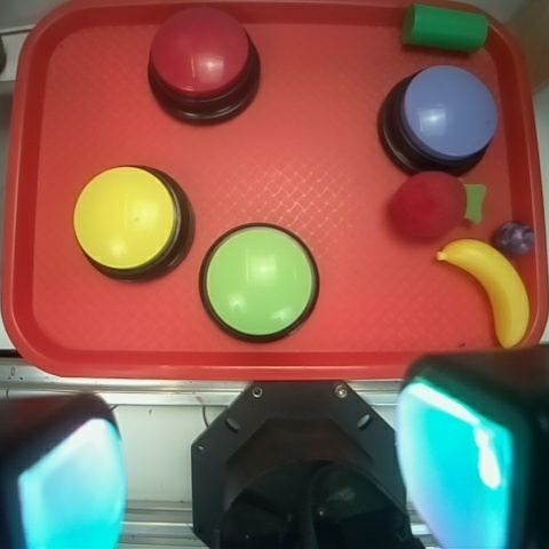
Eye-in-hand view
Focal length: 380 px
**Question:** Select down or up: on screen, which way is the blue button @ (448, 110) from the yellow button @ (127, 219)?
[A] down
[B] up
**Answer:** B

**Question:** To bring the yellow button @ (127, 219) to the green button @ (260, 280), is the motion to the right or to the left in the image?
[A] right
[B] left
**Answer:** A

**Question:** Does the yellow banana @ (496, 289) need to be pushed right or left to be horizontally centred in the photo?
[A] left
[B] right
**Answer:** A

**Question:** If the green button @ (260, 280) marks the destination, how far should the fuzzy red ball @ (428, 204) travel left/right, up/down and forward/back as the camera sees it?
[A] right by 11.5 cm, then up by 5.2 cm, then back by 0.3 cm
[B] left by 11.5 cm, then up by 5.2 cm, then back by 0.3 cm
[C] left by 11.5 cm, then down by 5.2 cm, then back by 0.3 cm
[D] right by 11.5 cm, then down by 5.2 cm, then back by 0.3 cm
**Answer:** C

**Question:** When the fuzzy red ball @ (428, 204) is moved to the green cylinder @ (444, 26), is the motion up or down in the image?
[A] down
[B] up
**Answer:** B

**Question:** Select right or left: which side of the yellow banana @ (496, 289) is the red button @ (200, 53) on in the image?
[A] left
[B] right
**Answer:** A

